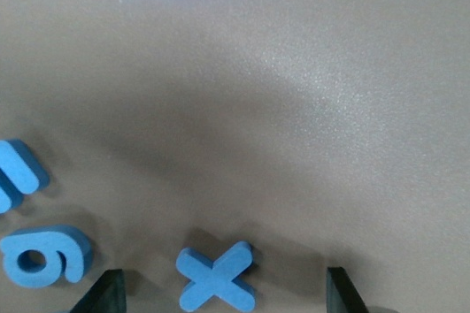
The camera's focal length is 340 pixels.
Q: Does a move to the right take the gripper away from the blue letter at column 5, row 171?
A: yep
Q: In the photo, does the blue cross at column 214, row 278 lie right or left of the blue letter at column 5, row 171?
A: right
Q: To place the blue cross at column 214, row 278 at the blue letter at column 5, row 171, would a person move it down or up in the picture?
A: up
